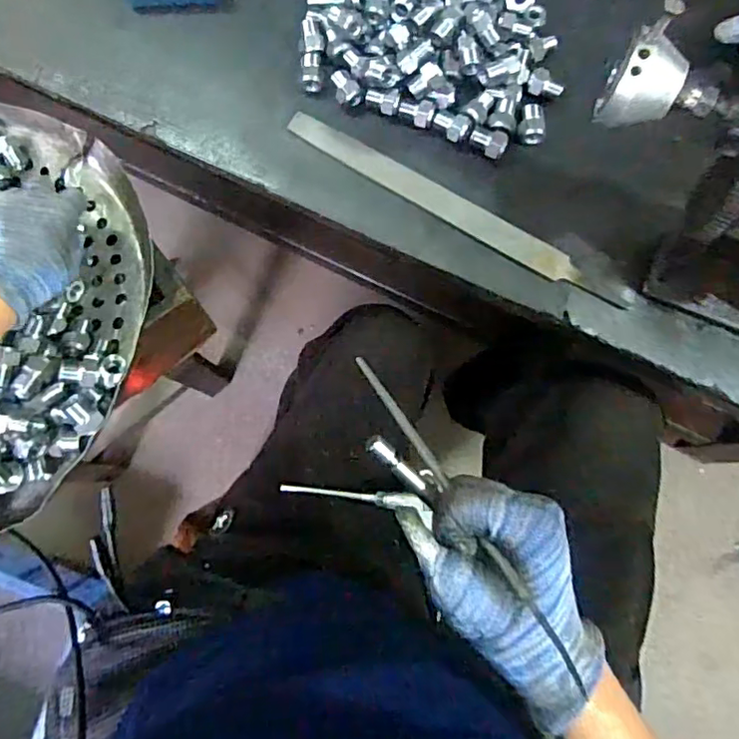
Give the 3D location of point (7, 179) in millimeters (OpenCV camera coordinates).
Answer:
(-335, -175, 483)

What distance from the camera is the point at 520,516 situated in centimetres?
31.0

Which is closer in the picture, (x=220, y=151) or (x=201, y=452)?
(x=220, y=151)

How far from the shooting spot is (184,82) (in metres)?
0.471

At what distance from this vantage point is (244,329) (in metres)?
1.043

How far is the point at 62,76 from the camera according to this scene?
473mm

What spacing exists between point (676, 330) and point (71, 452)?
47.2cm

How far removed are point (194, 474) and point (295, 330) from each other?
11.72 inches

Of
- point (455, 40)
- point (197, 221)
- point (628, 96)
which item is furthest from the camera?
point (197, 221)

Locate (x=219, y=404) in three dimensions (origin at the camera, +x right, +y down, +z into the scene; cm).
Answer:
(-26.5, 5.2, 101.6)

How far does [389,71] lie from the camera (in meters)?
0.443

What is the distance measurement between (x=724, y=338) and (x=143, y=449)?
857 millimetres

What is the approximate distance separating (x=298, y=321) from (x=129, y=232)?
57.7 cm

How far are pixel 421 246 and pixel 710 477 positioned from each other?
814 millimetres

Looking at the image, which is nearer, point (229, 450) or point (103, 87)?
point (103, 87)

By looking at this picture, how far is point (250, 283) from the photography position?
3.425ft

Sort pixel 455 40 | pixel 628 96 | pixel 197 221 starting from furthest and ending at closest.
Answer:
pixel 197 221, pixel 455 40, pixel 628 96

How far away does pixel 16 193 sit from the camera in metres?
0.402

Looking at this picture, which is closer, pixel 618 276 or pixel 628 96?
pixel 628 96

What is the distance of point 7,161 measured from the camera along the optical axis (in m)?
0.481

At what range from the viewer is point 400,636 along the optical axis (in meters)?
0.411

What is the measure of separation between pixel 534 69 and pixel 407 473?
14.02 inches

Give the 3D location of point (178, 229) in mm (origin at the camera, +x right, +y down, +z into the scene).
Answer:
(-362, -264, 1027)
